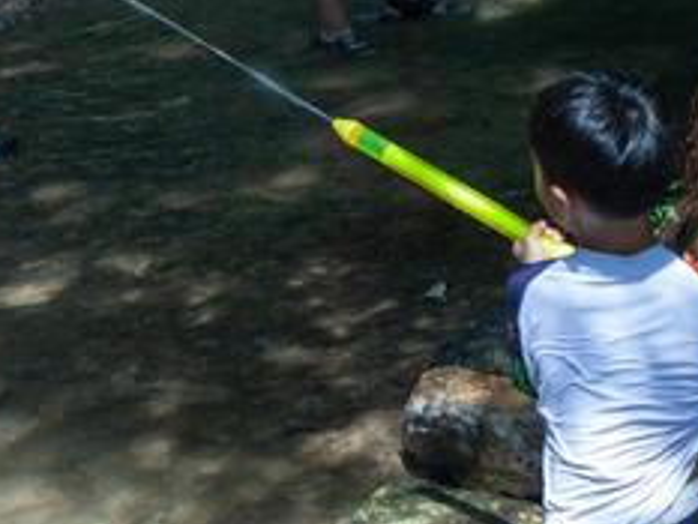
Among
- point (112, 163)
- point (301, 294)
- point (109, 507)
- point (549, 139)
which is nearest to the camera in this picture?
point (549, 139)

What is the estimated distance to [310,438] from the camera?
5.57m

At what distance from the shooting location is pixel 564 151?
11.5 ft

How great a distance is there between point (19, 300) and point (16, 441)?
0.88 meters

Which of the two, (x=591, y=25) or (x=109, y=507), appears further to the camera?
(x=591, y=25)

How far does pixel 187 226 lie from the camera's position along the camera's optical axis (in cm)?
686

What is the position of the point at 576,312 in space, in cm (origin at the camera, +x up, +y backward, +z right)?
(-8, -359, 37)

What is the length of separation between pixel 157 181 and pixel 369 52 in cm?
123

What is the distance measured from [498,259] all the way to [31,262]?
4.75 feet

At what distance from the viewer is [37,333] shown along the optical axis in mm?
6269

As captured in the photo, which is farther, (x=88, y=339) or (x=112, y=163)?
(x=112, y=163)

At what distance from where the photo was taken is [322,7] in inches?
318

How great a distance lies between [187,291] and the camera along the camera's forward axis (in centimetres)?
642

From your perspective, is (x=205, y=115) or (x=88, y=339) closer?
(x=88, y=339)

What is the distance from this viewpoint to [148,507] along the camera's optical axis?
5.32 m

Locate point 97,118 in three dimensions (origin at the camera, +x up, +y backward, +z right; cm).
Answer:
(51, -791, -90)

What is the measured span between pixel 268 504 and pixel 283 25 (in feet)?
11.9

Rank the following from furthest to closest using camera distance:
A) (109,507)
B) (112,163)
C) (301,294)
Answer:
(112,163), (301,294), (109,507)

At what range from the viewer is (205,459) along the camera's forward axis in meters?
5.52

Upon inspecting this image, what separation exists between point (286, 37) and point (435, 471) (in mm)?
3430

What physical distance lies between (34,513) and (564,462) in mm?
2035

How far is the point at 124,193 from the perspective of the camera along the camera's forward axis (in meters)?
7.18

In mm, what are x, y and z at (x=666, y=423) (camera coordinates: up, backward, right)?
(-265, -3614, 519)
